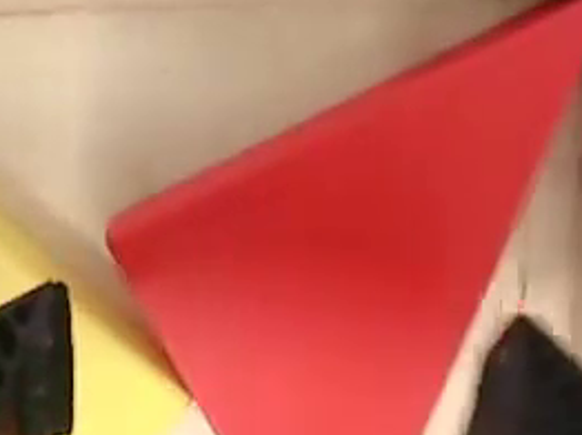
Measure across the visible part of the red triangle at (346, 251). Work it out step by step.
Real span ≈ 4.0 cm
Edge pixels: (188, 181), (474, 309)
Span in the image = √((474 - 188)² + (309 - 181)²) = 313 px
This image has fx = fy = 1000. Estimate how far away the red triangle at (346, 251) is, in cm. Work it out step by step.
Depth = focal length · real span / span in the image = 1000 · 4.0 / 313 = 12.8 cm
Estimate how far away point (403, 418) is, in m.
0.133
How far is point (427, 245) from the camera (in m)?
0.126
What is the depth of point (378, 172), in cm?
12.3
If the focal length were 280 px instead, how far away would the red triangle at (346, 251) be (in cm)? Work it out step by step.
Depth = focal length · real span / span in the image = 280 · 4.0 / 313 = 3.6 cm
